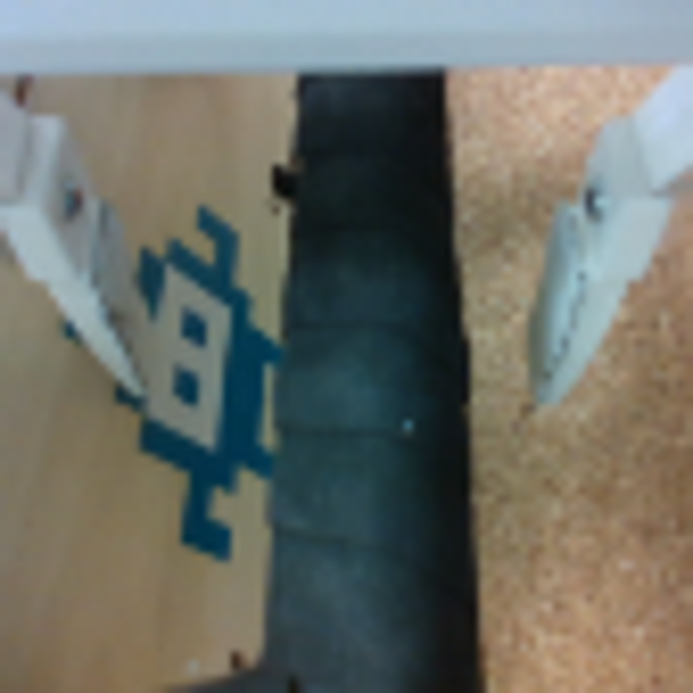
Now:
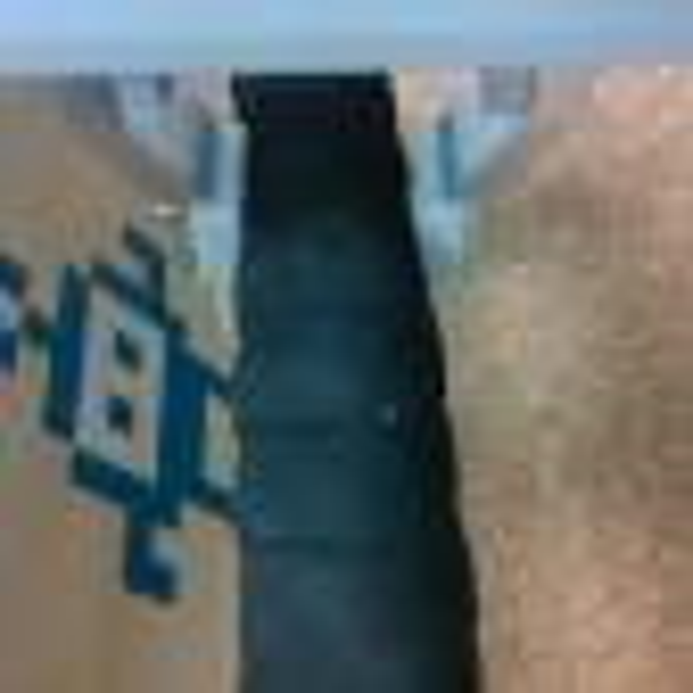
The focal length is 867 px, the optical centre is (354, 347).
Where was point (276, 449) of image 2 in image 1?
moved
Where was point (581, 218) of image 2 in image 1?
out of view
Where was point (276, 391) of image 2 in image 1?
moved
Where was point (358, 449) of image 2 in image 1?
moved
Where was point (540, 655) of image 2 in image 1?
out of view
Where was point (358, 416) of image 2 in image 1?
moved
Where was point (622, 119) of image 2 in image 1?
out of view
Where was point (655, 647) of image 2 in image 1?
out of view
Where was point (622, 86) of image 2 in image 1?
out of view
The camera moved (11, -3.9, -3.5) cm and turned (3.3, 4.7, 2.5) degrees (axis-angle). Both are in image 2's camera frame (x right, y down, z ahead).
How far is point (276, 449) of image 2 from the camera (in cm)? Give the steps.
In image 1: it moved, so can't triangulate
Estimated depth ≈ 12.4 cm
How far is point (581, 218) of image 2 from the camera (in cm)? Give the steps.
In image 1: out of view, so can't triangulate
Estimated depth ≈ 29.5 cm
